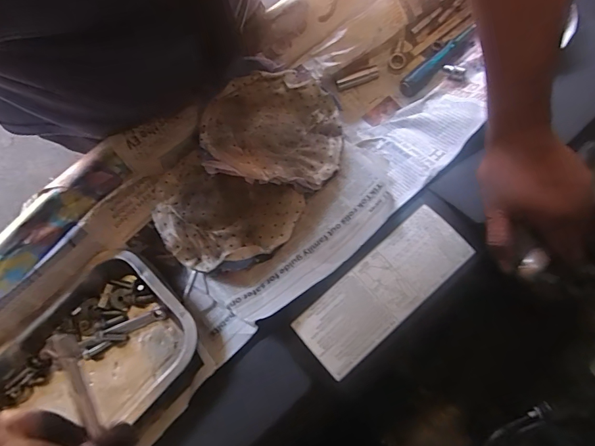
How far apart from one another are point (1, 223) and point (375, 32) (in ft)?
5.798

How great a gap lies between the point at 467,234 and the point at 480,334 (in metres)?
0.244

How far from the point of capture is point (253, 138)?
481mm

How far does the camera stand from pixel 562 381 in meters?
0.509

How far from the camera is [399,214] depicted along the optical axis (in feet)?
1.524

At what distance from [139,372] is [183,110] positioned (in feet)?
1.047

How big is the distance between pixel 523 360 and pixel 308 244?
0.368m

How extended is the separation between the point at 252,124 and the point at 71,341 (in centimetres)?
30.2

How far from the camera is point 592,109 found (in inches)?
20.20

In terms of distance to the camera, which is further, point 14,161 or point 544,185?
point 14,161

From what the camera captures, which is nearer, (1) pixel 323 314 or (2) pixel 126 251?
(1) pixel 323 314

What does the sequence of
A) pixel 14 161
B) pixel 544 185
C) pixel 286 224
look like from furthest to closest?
pixel 14 161
pixel 286 224
pixel 544 185

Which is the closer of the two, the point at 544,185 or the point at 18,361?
the point at 544,185

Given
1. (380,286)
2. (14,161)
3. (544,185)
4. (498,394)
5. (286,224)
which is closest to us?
(544,185)

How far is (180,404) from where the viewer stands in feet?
1.428

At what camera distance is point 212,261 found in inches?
18.49

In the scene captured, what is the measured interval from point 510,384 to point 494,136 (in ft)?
1.249

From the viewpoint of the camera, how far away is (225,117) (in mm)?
494

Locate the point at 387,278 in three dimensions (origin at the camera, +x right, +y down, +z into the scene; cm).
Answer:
(10.3, 6.2, 43.8)

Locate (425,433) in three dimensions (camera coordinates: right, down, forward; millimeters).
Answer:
(171, 281, 514)

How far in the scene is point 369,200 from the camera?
1.546ft

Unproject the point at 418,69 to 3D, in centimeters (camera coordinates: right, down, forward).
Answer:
(17.1, -21.6, 53.9)

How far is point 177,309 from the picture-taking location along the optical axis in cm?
44.9
